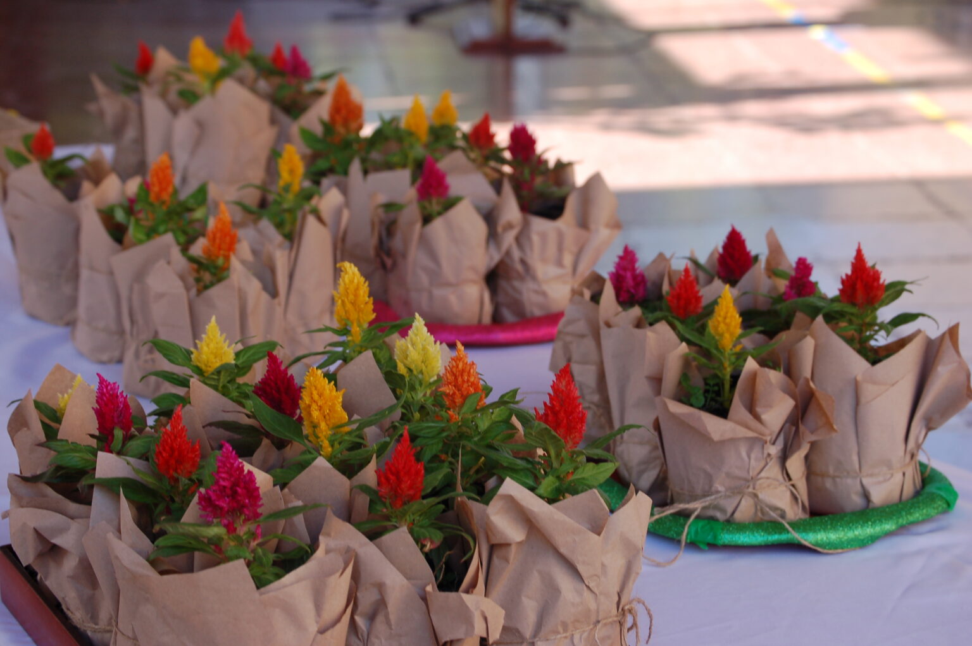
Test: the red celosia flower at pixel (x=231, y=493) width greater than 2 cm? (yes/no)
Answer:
Yes.
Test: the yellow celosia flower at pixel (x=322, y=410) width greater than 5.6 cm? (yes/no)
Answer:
No.
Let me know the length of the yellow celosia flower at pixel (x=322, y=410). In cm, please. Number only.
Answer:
7
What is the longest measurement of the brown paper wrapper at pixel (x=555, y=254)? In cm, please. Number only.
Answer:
18
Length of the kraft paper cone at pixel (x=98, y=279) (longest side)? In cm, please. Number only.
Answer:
18
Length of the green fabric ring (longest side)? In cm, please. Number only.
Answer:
29
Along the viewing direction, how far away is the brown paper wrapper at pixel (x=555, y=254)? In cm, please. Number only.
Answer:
175
